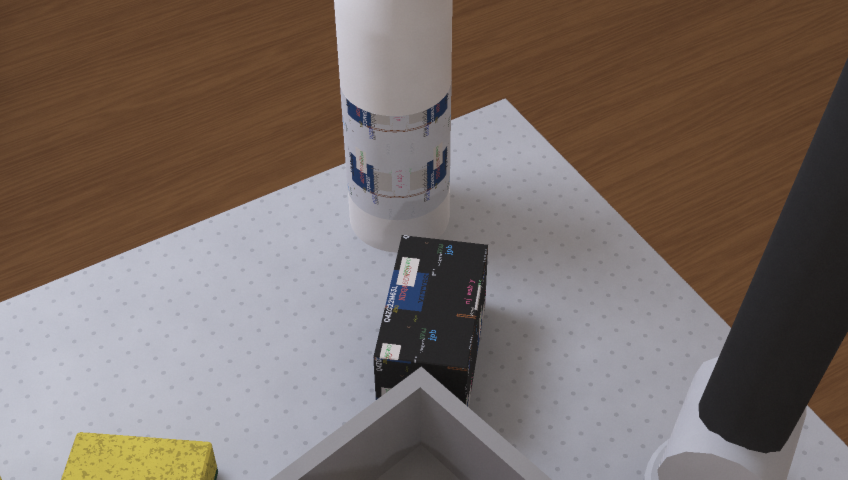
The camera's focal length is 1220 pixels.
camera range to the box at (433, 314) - 3.0 ft
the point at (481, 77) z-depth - 7.2 ft
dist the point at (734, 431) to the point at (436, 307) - 0.8 ft
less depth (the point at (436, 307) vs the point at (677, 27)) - the point at (436, 307)
